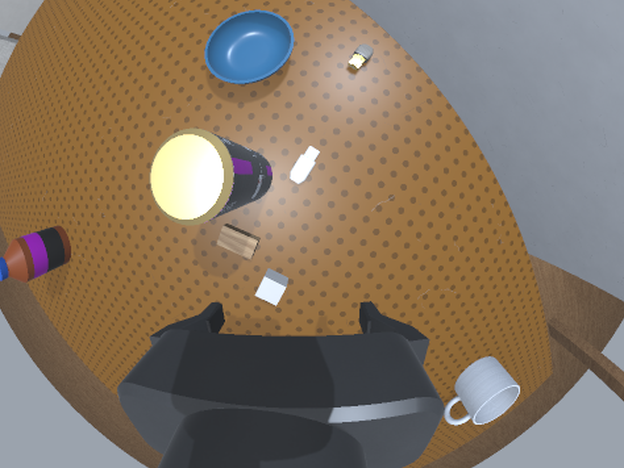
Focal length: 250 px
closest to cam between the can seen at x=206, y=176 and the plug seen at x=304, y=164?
The can.

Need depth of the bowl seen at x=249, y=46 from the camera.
21.0 centimetres.

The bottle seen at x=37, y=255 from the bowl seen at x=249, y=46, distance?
39.0 centimetres.

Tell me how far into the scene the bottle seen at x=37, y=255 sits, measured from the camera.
19.6 centimetres.

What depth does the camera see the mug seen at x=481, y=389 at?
25.6 centimetres.

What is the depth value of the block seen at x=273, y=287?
24.7 centimetres.

